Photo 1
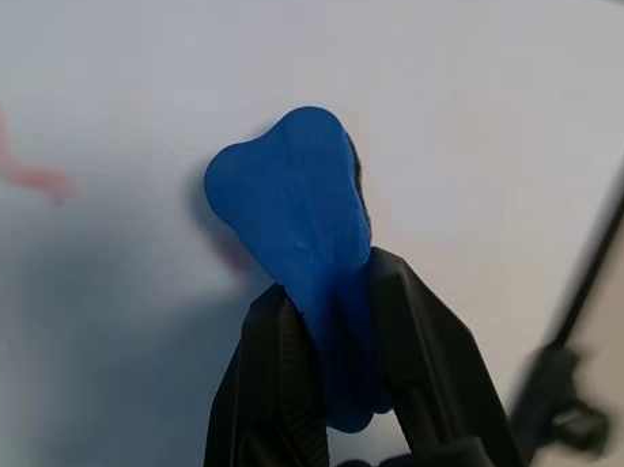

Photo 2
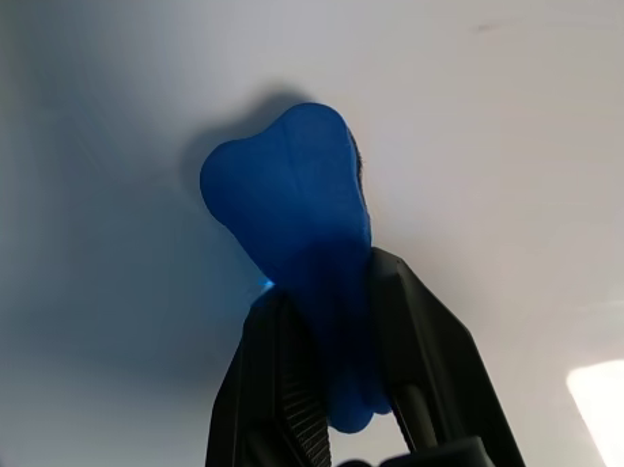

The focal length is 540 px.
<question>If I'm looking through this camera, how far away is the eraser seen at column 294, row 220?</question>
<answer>In this image, the depth of the eraser seen at column 294, row 220 is roughly 12.0cm.</answer>
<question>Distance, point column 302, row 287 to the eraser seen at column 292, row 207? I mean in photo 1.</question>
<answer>The vector from point column 302, row 287 to the eraser seen at column 292, row 207 has a length of 1.9cm.</answer>
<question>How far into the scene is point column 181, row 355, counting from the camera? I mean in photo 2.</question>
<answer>The camera is separated from point column 181, row 355 by 15.5cm.</answer>
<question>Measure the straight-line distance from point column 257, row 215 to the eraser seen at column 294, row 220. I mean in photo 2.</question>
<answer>The distance separating point column 257, row 215 and the eraser seen at column 294, row 220 is roughly 0.8cm.</answer>
